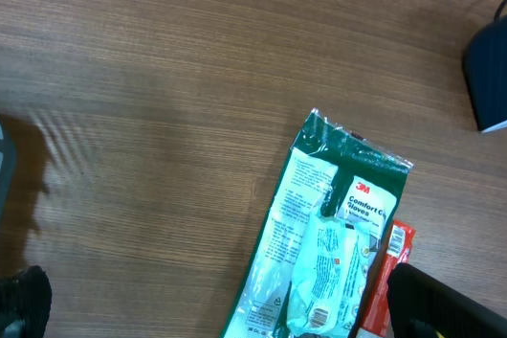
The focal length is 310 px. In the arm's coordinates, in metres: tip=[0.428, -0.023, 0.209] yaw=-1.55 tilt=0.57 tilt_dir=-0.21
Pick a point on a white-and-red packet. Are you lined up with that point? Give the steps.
White-and-red packet: at (401, 228)
Where the gripper would land: (193, 228)
Gap right in the picture ≈ 0.228 m
Gap up in the picture ≈ -0.001 m
Picture right, in the arm's axes = (cos(yaw), sin(yaw)) = (cos(-1.55), sin(-1.55)) = (0.021, -1.000)
Picture up, in the arm's axes = (-sin(yaw), cos(yaw)) = (1.000, 0.021)
Move = gap right * picture right + gap up * picture up = 0.228 * (0.021, -1.000) + (-0.001) * (1.000, 0.021) = (0.004, -0.228) m
New position = tip + move = (0.428, -0.023) + (0.004, -0.228) = (0.432, -0.251) m
Distance to move = sqrt(0.004^2 + (-0.228)^2) = 0.228 m
Lined up (within 0.02 m)? 0.228 >= 0.02, so no
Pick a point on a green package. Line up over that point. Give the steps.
Green package: at (343, 177)
Where the gripper would land: (193, 228)
Gap right in the picture ≈ 0.155 m
Gap up in the picture ≈ 0.054 m
Picture right, in the arm's axes = (cos(yaw), sin(yaw)) = (cos(-1.55), sin(-1.55)) = (0.021, -1.000)
Picture up, in the arm's axes = (-sin(yaw), cos(yaw)) = (1.000, 0.021)
Move = gap right * picture right + gap up * picture up = 0.155 * (0.021, -1.000) + 0.054 * (1.000, 0.021) = (0.057, -0.154) m
New position = tip + move = (0.428, -0.023) + (0.057, -0.154) = (0.485, -0.177) m
Distance to move = sqrt(0.057^2 + (-0.154)^2) = 0.164 m
Lined up before moving (within 0.02 m)? 0.164 >= 0.02, so no
